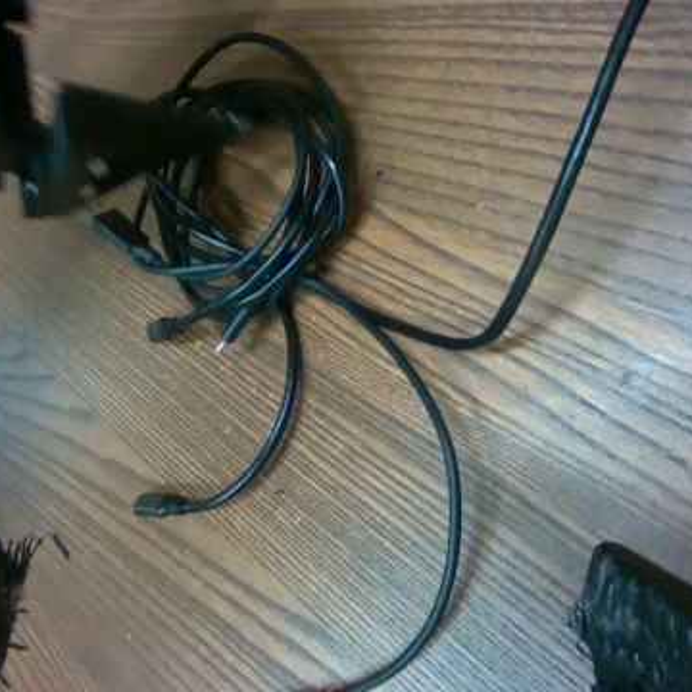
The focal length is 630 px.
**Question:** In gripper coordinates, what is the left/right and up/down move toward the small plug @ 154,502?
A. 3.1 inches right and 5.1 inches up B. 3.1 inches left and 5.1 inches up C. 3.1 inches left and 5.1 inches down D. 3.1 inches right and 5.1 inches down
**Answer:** C. 3.1 inches left and 5.1 inches down

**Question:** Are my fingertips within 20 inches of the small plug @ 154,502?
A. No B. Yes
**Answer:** B. Yes

